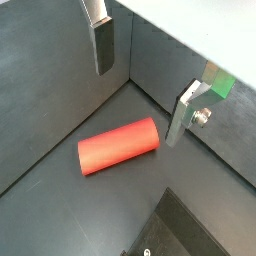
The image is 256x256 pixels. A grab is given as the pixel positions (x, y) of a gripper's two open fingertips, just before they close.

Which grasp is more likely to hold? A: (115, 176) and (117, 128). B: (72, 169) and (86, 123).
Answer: A

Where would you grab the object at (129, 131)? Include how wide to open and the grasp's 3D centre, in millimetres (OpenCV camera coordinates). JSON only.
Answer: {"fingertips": [[113, 126], [126, 175]], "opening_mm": 89, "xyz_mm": [-11, 30, 316]}

